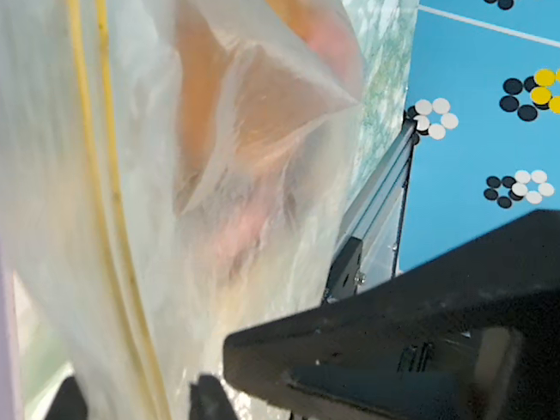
### Find which of the surface at x=413, y=4 and the surface at x=0, y=291 lies farther from the camera. Tell me briefly.
Looks like the surface at x=413, y=4.

### Which has the larger depth value, the surface at x=1, y=365 or the surface at x=375, y=206? Answer in a sentence.
I'd go with the surface at x=375, y=206.

### Which is more close to camera, the surface at x=449, y=210 or the surface at x=505, y=377? Answer in a sentence.
The nearer one is the surface at x=505, y=377.

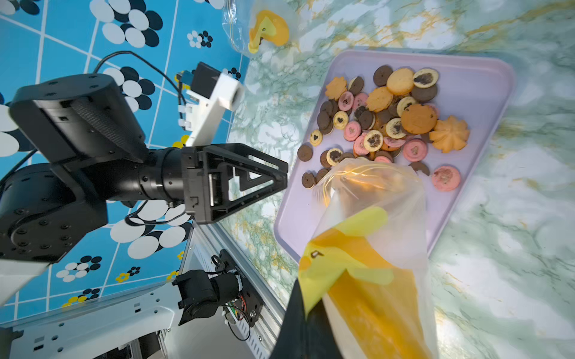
### Find which of the surface at x=524, y=260 and the surface at x=174, y=105 lies farther from the camera. Tell me briefly.
Looks like the surface at x=174, y=105.

### Which has the larger depth value, the surface at x=274, y=92 or the surface at x=298, y=303? Answer in a sentence.
I'd go with the surface at x=274, y=92.

### Which is more close to camera, the surface at x=69, y=59 or the surface at x=455, y=65? Answer in a sentence.
The nearer one is the surface at x=455, y=65.

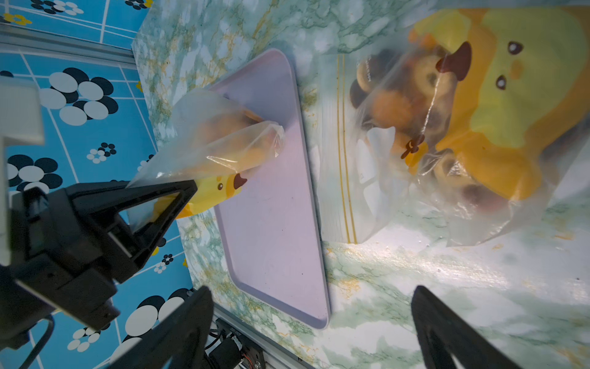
### Find which of the surface at x=299, y=261 and the surface at x=471, y=30 lies farther from the camera. Tell me briefly.
Looks like the surface at x=299, y=261.

### Which has the larger depth value, the surface at x=531, y=24 or the surface at x=405, y=257? Answer in a sentence.
I'd go with the surface at x=405, y=257.

### Which is more close to camera, the surface at x=438, y=125 or the surface at x=304, y=349? Answer in a sentence.
The nearer one is the surface at x=438, y=125.

